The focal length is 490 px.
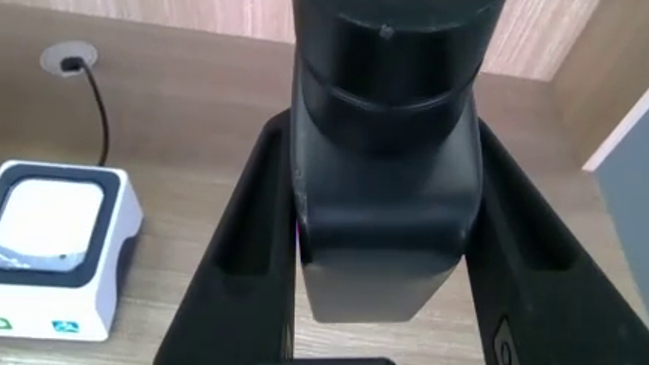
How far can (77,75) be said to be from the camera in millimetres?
524

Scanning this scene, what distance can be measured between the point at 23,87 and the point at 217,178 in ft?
0.79

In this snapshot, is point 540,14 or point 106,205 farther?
point 540,14

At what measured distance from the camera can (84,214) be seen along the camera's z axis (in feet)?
1.15

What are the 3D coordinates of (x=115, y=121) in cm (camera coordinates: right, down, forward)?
(-21.4, -6.3, 49.2)

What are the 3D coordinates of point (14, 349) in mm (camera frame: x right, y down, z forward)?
(-224, 120, 355)

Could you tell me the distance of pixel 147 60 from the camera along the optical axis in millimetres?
552

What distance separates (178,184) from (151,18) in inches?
10.01

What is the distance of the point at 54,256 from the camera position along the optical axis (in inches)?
13.17

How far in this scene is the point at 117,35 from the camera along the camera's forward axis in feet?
1.87

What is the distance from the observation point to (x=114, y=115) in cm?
49.6

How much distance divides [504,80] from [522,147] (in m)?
0.12

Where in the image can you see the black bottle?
(394, 108)

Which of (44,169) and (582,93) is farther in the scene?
(582,93)

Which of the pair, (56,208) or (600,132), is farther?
(600,132)

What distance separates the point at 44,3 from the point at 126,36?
0.371 ft

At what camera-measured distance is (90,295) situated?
0.33m

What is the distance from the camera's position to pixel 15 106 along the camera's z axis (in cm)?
48.6
